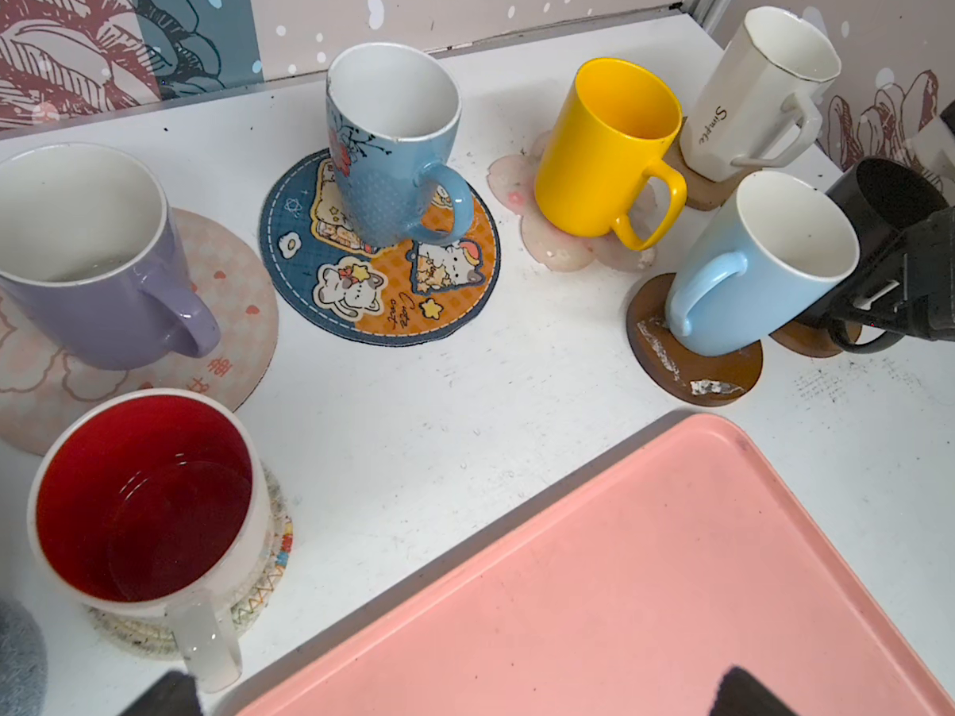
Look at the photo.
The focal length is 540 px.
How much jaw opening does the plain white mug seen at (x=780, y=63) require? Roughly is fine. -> 10 cm
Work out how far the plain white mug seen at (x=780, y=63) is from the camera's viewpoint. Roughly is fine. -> 44 cm
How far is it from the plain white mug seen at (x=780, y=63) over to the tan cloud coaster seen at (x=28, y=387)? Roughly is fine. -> 58 cm
